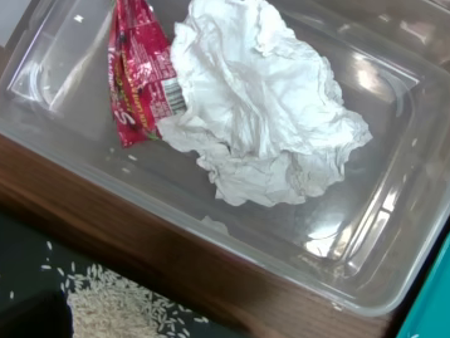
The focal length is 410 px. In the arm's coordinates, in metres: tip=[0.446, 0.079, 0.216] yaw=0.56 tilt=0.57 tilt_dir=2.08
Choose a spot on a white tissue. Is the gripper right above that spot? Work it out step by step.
White tissue: at (269, 127)
Where the gripper would land: (254, 245)
Offset right in the image: about 0.008 m
Offset up in the image: about 0.083 m
Image right, in the arm's axes = (cos(yaw), sin(yaw)) = (cos(0.56), sin(0.56)) = (0.847, 0.531)
Image up, in the arm's axes = (-sin(yaw), cos(yaw)) = (-0.531, 0.847)
Move = offset right * image right + offset up * image up = 0.008 * (0.847, 0.531) + 0.083 * (-0.531, 0.847) = (-0.037, 0.075) m
Target = tip + move = (0.446, 0.079) + (-0.037, 0.075) = (0.409, 0.154) m
Length of the move = sqrt((-0.037)^2 + 0.075^2) = 0.084 m
Lined up (within 0.02 m)? 0.084 >= 0.02, so no
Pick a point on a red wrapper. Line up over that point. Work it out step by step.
Red wrapper: at (143, 84)
Where the gripper would land: (254, 245)
Offset right in the image: about -0.082 m
Offset up in the image: about 0.115 m
Image right, in the arm's axes = (cos(yaw), sin(yaw)) = (cos(0.56), sin(0.56)) = (0.847, 0.531)
Image up, in the arm's axes = (-sin(yaw), cos(yaw)) = (-0.531, 0.847)
Move = offset right * image right + offset up * image up = -0.082 * (0.847, 0.531) + 0.115 * (-0.531, 0.847) = (-0.131, 0.054) m
Target = tip + move = (0.446, 0.079) + (-0.131, 0.054) = (0.315, 0.133) m
Length of the move = sqrt((-0.131)^2 + 0.054^2) = 0.142 m
Lined up already (within 0.02 m)? 0.142 >= 0.02, so no
